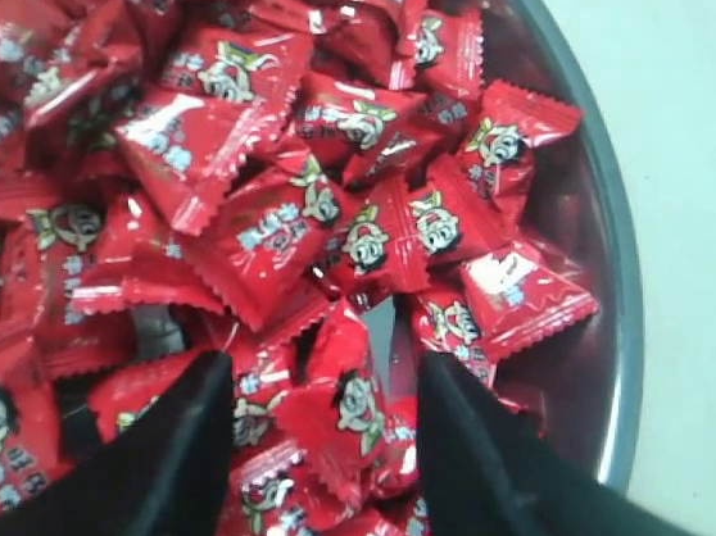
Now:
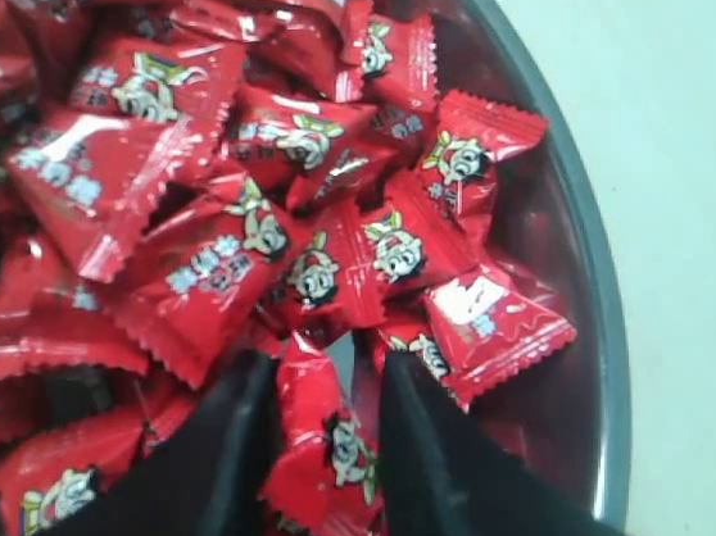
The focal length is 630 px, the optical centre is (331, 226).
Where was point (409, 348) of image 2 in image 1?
[445, 313]
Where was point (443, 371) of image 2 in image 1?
[474, 335]
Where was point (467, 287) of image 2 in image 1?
[500, 261]
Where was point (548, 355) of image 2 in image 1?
[571, 325]
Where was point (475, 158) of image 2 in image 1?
[513, 143]
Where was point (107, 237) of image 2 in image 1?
[195, 199]
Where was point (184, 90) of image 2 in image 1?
[258, 75]
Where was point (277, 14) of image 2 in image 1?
[342, 10]
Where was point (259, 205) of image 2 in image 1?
[318, 179]
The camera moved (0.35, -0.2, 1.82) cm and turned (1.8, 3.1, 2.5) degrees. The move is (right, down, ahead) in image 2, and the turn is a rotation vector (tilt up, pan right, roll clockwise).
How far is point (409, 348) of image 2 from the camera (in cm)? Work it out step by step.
Match in image 1: (445, 313)
Lens distortion: small
With the camera's turn undone = (445, 313) rotated by (-1.8, -3.1, -2.5) degrees = (415, 328)
Disparity in y = 328 - 348 = -20 px
Pixels from centre = 328 - 226 = 102 px
Depth = (focal length · move down - pixels from centre · move ahead) / disparity = (630 · (-0.2) - 102 · 1.82) / (-20) = (-126 - 185.64) / (-20) = -311.64 / (-20) = 15.6 cm
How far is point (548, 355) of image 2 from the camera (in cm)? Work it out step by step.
Match in image 1: (571, 325)
Lens distortion: small
With the camera's turn undone = (571, 325) rotated by (-1.8, -3.1, -2.5) degrees = (538, 334)
Disparity in y = 334 - 355 = -21 px
Pixels from centre = 334 - 226 = 108 px
Depth = (focal length · move down - pixels from centre · move ahead) / disparity = (630 · (-0.2) - 108 · 1.82) / (-21) = (-126 - 196.56) / (-21) = -322.56 / (-21) = 15.4 cm
